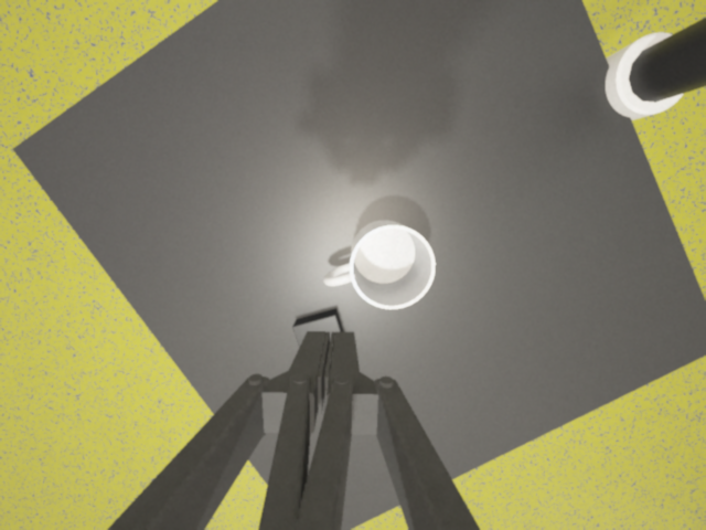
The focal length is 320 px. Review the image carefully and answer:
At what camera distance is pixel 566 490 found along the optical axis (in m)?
1.290

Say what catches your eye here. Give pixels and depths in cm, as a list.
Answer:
- mug [387, 265]: 44.9 cm

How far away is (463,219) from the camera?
441 mm

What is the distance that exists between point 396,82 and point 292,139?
0.150 meters

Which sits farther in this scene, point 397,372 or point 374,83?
point 397,372

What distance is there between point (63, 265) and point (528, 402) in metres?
1.442

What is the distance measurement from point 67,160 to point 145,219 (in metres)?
0.121

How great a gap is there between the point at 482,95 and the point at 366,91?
0.147 m

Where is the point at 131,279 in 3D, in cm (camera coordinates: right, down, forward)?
(-31.5, 2.1, 46.0)

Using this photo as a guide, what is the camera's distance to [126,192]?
1.433 ft

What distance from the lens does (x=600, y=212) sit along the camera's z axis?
1.436 ft

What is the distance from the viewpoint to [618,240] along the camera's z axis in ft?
1.459

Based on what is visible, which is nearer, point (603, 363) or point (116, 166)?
point (116, 166)

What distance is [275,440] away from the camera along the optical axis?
50.8 centimetres

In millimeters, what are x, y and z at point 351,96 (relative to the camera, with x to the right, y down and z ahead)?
(-2, -214, 412)

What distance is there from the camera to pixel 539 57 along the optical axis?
0.402 meters

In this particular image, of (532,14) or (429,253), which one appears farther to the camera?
(532,14)

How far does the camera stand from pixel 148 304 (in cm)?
46.7
